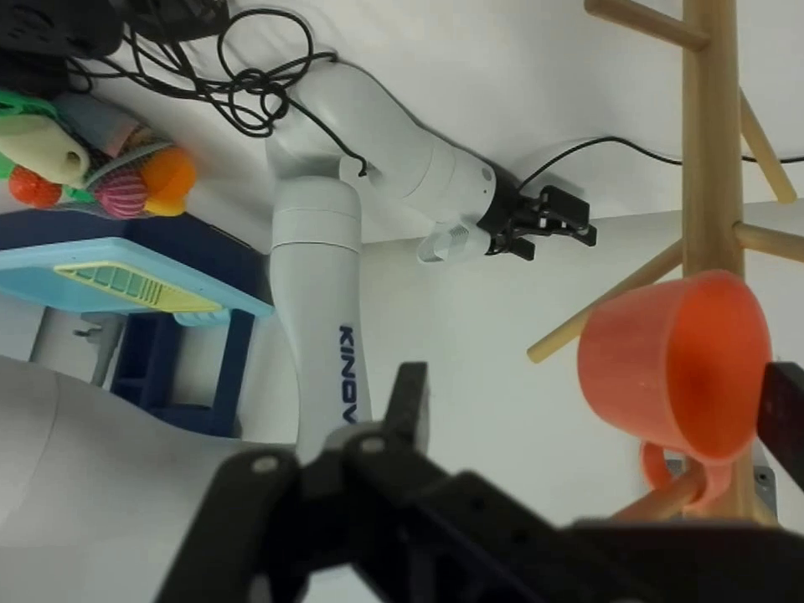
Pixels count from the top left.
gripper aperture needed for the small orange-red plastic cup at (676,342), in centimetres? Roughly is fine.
6 centimetres
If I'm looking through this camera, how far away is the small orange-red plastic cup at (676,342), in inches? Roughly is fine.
8 inches
